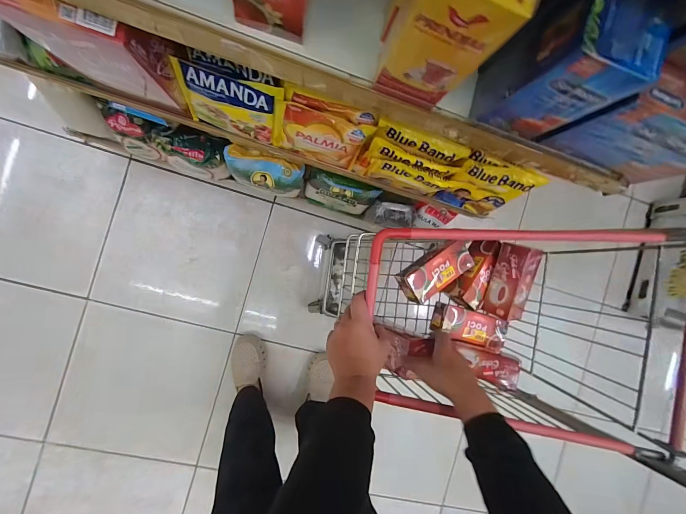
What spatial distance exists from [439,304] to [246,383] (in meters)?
0.56

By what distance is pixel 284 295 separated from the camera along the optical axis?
0.94m

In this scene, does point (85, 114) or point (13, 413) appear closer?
point (85, 114)

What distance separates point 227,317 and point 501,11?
0.92 m

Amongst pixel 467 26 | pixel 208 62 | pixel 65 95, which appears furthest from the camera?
pixel 65 95

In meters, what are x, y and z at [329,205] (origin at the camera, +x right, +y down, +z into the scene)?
(-0.033, -0.125, 0.754)

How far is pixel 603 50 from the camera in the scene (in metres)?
0.20

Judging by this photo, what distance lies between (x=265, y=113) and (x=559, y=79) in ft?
1.19

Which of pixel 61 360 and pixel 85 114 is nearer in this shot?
pixel 85 114

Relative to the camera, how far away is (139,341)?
0.98 metres

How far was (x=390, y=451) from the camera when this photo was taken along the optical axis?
125.2cm

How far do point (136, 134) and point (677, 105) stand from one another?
2.559 ft

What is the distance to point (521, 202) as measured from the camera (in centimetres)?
105.6

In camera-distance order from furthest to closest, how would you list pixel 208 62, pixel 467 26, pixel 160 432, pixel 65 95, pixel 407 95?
pixel 160 432
pixel 65 95
pixel 208 62
pixel 407 95
pixel 467 26

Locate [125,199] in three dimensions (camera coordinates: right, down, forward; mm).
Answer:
(-598, -160, 856)

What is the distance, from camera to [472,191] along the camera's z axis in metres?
0.51

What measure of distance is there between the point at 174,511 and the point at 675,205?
1.88m

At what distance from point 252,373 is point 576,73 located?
88.2 cm

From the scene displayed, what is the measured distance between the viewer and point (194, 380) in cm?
107.0

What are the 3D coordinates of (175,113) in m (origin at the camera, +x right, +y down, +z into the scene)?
(-0.264, -0.226, 0.488)

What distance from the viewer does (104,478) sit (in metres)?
0.91

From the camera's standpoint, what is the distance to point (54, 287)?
0.82 meters

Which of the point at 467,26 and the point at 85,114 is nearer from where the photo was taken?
the point at 467,26
